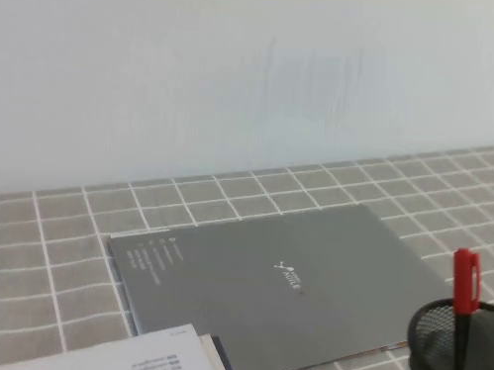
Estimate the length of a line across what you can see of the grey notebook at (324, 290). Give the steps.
Real size ~ 29.2 cm
Edges: (133, 316), (437, 275)
Size in pixels = sqrt((437 - 133)**2 + (316 - 275)**2) = 307 px
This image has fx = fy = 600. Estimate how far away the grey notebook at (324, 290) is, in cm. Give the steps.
Distance = focal length * real size / size in pixels = 600 * 29.2 / 307 = 57.1 cm
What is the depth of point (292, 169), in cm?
75.0
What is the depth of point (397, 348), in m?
0.500
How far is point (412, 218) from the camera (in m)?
0.682
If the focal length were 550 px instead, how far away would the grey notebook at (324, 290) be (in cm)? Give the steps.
Distance = focal length * real size / size in pixels = 550 * 29.2 / 307 = 52.3 cm
